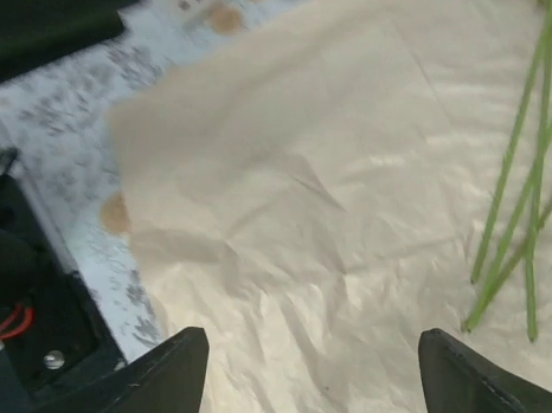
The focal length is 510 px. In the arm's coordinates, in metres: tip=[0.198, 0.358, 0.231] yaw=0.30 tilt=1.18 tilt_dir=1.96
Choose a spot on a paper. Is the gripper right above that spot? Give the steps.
Paper: pixel (308, 148)
Where the gripper would land: (382, 391)
Error right in the image ≈ -0.050 m
Error up in the image ≈ 0.192 m
Image right, in the arm's axes = (cos(yaw), sin(yaw)) = (cos(0.30), sin(0.30)) = (0.955, 0.296)
Image up, in the arm's axes = (-sin(yaw), cos(yaw)) = (-0.296, 0.955)
Move = error right × image right + error up × image up = -0.050 × (0.955, 0.296) + 0.192 × (-0.296, 0.955) = (-0.105, 0.169) m
Goal = tip + move = (0.198, 0.358) + (-0.105, 0.169) = (0.093, 0.527) m
Length of the move = √((-0.105)² + 0.169²) = 0.199 m
Lined up (within 0.02 m)? 0.199 ≥ 0.02, so no
